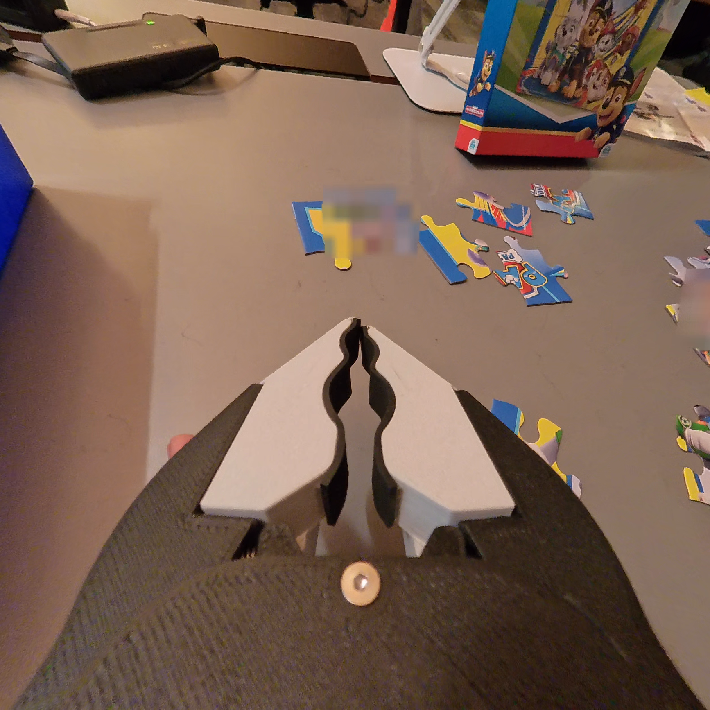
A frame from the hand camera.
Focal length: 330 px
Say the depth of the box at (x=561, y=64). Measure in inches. 11.5 inches or so.
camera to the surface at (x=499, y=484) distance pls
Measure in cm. Estimated at 6.8 centimetres.
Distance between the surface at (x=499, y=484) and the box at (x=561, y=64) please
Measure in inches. About 15.6 inches, straight-line.
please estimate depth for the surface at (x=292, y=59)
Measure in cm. I'd say 39.9 centimetres.
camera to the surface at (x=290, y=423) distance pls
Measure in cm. That's 8.4 centimetres.
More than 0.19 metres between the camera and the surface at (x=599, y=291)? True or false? True
